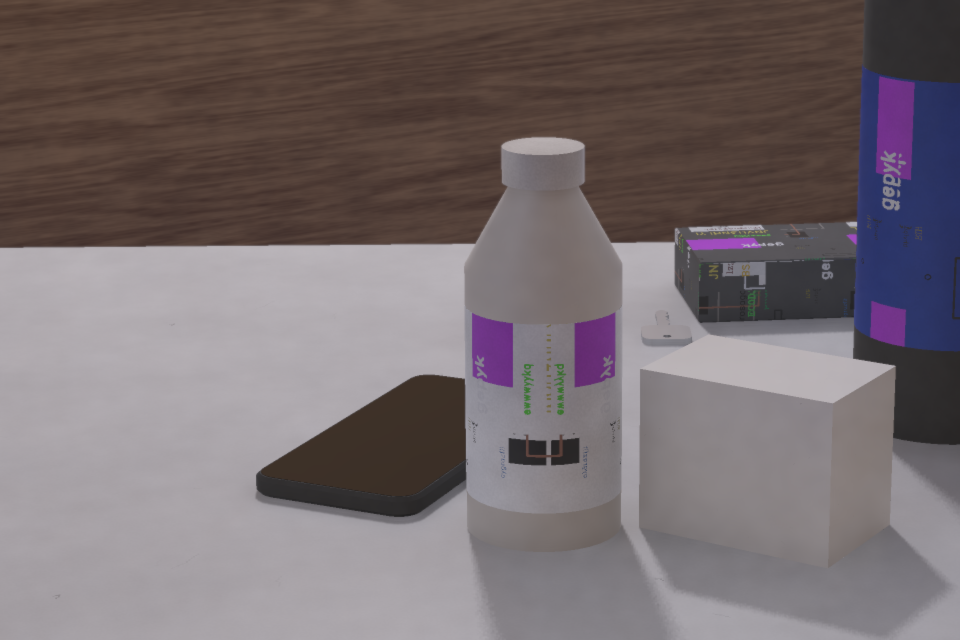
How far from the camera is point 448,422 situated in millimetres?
1059

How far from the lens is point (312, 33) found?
135.87 inches

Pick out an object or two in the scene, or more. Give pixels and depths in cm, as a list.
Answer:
- bottle [543, 360]: 92.0 cm

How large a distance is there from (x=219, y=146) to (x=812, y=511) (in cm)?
256.5

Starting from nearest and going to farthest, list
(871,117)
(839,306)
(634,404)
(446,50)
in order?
1. (871,117)
2. (634,404)
3. (839,306)
4. (446,50)

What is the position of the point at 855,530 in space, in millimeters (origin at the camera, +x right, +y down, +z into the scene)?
(137, 77, 938)

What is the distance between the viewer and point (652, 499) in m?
0.957

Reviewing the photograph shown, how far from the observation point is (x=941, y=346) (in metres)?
1.041

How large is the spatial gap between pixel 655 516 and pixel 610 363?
65 millimetres

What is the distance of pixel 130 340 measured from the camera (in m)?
1.207

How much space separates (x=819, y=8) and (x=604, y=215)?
46.4 centimetres

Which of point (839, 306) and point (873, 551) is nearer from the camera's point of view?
point (873, 551)

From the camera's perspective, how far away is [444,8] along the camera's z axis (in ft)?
11.613

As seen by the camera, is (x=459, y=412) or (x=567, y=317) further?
(x=459, y=412)

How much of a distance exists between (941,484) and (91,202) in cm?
245.7

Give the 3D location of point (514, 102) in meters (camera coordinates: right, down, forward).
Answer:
(0.049, -0.307, 3.630)

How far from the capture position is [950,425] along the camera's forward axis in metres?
1.049

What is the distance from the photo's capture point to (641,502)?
960 millimetres
